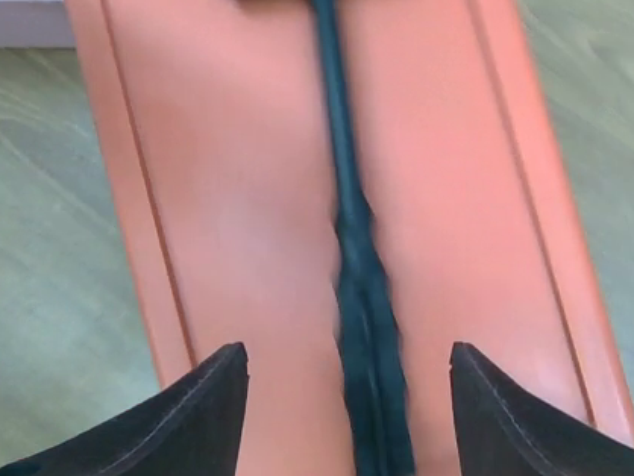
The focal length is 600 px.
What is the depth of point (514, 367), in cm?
20.9
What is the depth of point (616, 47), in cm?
35.3
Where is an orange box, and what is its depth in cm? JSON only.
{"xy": [205, 85], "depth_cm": 21.7}
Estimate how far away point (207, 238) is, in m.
0.216
